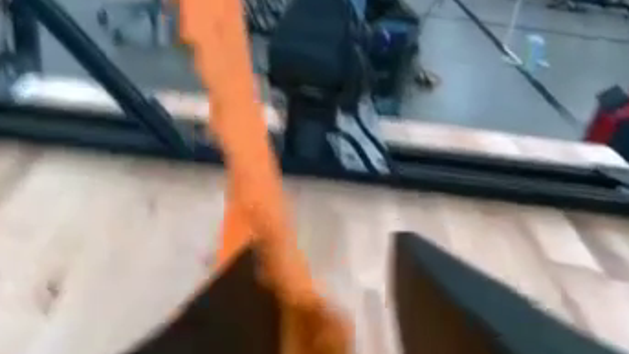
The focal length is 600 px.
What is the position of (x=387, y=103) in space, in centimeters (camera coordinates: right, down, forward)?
(32.8, -33.4, 271.8)

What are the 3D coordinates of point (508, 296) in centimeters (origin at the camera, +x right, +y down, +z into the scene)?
(2.6, 1.6, 8.1)

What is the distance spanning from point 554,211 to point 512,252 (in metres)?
0.11

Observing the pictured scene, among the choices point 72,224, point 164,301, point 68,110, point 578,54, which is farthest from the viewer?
point 578,54

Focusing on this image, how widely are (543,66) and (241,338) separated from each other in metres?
4.03

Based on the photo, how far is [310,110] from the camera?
1.928ft

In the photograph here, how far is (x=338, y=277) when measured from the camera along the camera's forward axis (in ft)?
1.56

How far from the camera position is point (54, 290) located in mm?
412

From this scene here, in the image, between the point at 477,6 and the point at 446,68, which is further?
the point at 477,6

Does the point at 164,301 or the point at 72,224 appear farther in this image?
the point at 72,224

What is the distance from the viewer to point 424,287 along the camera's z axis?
8.7 cm

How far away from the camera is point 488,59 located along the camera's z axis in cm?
388.6

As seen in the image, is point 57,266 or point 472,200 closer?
point 57,266

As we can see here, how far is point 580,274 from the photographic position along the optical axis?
52.5 cm

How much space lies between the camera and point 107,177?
1.825ft

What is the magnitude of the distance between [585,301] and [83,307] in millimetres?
388

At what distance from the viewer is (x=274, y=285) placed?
0.09 meters

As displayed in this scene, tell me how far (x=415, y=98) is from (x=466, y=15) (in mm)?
1976

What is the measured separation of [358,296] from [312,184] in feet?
0.55

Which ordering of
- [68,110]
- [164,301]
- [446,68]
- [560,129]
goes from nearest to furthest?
[164,301] < [68,110] < [560,129] < [446,68]

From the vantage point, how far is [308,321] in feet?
0.31

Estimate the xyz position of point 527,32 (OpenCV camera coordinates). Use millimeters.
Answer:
(1552, -1064, 4421)

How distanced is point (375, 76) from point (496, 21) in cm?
234.7
